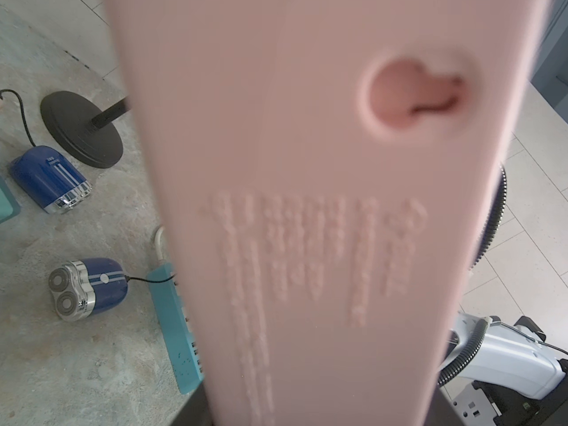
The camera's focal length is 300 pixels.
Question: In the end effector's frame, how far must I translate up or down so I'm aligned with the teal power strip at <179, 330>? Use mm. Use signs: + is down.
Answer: 239

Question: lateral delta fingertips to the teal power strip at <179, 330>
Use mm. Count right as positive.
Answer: -178

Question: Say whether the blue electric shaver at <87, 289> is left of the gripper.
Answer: yes

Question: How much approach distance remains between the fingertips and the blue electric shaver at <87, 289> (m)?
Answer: 0.159

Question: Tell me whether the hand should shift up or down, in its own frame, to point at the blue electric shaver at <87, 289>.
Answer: down

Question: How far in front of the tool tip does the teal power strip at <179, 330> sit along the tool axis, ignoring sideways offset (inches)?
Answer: 7.7

